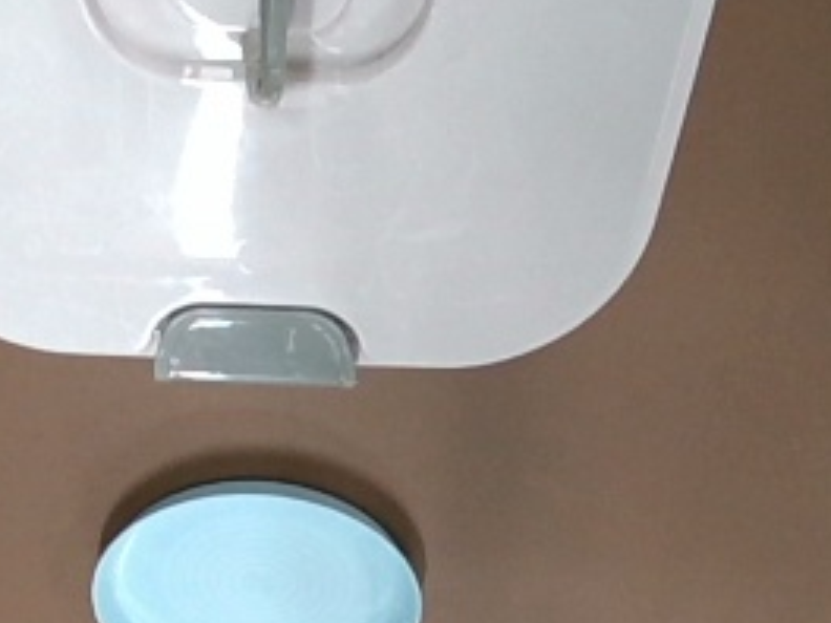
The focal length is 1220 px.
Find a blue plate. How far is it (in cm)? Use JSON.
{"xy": [240, 589], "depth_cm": 69.3}
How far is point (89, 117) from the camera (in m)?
0.338
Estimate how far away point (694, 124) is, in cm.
50.0
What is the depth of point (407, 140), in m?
0.342
